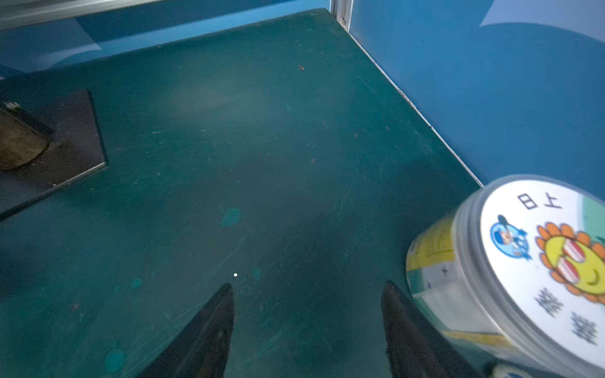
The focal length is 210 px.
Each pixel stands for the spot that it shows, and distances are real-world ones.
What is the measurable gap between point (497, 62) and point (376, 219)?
0.629 ft

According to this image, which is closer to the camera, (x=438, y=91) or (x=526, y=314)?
(x=526, y=314)

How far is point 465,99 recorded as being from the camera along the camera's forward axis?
251 millimetres

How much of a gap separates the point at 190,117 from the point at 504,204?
0.312 meters

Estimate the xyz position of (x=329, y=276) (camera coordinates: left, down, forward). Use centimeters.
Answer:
(-2.4, 7.4, 17.8)

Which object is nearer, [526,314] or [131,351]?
[526,314]

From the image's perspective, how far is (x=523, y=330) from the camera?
9.0 centimetres

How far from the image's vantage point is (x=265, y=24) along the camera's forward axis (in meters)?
0.387

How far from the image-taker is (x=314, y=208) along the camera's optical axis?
0.209 m

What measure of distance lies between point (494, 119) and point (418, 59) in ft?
0.452

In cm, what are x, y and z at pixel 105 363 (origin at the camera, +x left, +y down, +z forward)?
(14.0, 12.1, 15.2)

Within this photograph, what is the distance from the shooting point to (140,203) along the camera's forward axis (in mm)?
214

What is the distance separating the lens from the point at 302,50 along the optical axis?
34.4cm

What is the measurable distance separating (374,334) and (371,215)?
90 millimetres

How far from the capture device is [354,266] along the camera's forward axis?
0.596 feet

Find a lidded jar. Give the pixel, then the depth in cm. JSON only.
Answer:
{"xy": [511, 277], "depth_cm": 9.5}

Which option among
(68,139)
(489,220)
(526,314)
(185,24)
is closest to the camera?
(526,314)

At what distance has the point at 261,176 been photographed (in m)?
0.228
